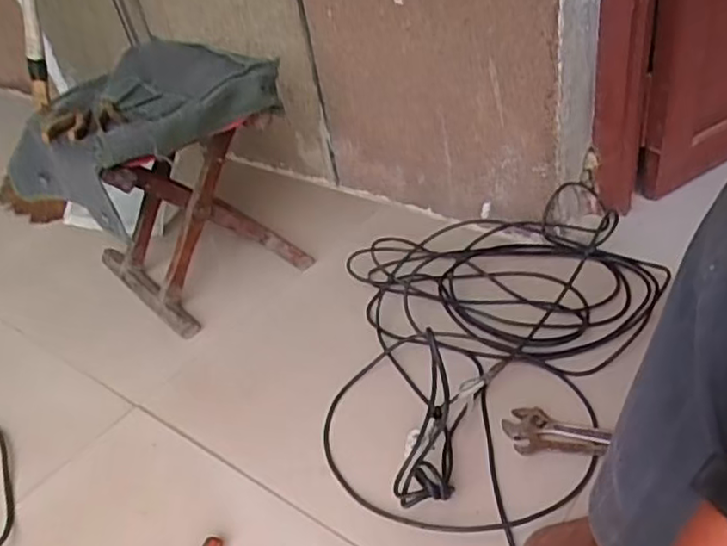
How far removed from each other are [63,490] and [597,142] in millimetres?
915

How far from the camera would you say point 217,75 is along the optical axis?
1.10 meters

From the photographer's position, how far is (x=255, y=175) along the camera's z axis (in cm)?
135.6

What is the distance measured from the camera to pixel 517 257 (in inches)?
41.53

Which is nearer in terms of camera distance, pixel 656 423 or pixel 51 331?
pixel 656 423

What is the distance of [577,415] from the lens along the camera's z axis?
81.0 cm

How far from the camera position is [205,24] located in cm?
129.8

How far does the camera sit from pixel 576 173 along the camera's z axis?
1.03 meters

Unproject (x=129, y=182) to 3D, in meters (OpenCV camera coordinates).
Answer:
(-0.307, -0.119, 0.918)

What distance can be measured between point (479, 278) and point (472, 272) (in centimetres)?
1.5

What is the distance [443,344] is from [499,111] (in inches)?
14.04

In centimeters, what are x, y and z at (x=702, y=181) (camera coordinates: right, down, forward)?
(61.4, -16.7, 115.4)

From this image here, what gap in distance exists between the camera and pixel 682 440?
48.2cm

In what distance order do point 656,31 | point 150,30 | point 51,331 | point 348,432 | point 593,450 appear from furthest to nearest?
point 150,30
point 51,331
point 656,31
point 348,432
point 593,450

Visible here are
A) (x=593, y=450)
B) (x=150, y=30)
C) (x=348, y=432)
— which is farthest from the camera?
(x=150, y=30)

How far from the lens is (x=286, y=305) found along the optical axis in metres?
1.14

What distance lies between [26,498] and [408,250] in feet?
2.06

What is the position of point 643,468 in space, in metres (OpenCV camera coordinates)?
(0.224, 0.156, 0.506)

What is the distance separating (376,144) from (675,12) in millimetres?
527

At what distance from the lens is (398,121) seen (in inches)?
43.50

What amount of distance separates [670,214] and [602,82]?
0.885ft

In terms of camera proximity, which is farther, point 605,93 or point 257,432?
point 605,93

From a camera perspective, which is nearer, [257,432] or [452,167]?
[257,432]
